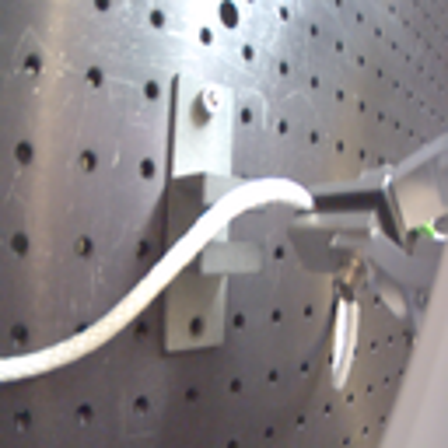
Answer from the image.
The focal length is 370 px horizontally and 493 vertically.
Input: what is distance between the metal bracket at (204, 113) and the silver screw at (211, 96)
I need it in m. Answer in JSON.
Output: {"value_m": 0.007}
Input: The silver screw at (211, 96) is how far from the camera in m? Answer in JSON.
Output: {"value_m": 0.156}
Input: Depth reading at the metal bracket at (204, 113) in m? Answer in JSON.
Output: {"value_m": 0.158}
